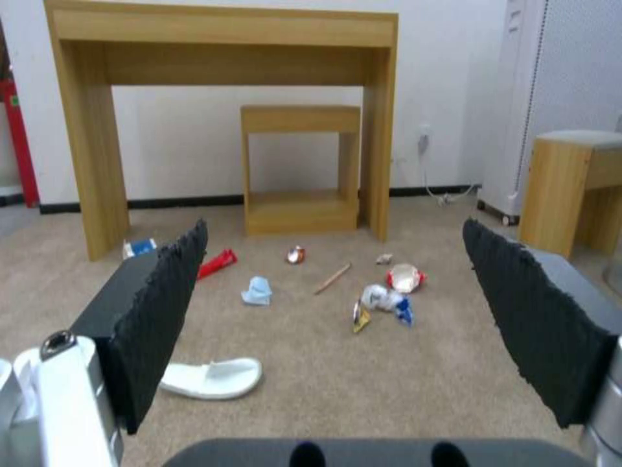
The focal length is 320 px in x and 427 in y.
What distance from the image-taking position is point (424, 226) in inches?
67.54

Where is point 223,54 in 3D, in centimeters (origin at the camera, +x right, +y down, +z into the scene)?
(-44.1, -67.2, 154.2)

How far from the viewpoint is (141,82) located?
1.539 meters

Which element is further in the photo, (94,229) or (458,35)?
(458,35)

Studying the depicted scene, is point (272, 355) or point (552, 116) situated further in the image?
point (552, 116)

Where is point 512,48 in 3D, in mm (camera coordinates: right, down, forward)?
(1074, -740, 1634)

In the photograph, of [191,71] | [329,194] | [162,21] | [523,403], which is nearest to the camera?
[523,403]

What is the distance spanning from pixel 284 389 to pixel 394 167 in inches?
64.28

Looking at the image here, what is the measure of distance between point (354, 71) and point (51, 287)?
1.556 meters

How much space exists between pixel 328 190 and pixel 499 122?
1.028 m

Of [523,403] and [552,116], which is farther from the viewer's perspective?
[552,116]

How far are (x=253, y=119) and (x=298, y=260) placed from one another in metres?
0.561

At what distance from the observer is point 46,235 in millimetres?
1577

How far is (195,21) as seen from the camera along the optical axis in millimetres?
1217

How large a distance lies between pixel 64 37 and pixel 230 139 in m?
0.899

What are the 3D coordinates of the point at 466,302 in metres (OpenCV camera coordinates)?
(0.554, 0.188, 1.101)

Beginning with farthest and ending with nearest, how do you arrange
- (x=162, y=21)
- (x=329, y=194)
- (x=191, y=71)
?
(x=329, y=194) → (x=191, y=71) → (x=162, y=21)

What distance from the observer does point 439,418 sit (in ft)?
2.327

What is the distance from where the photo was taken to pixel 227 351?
2.915ft

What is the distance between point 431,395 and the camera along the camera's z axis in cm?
76.3

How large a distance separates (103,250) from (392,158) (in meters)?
1.734

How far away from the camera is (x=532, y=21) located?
1510 millimetres

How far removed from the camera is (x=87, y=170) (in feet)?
4.258
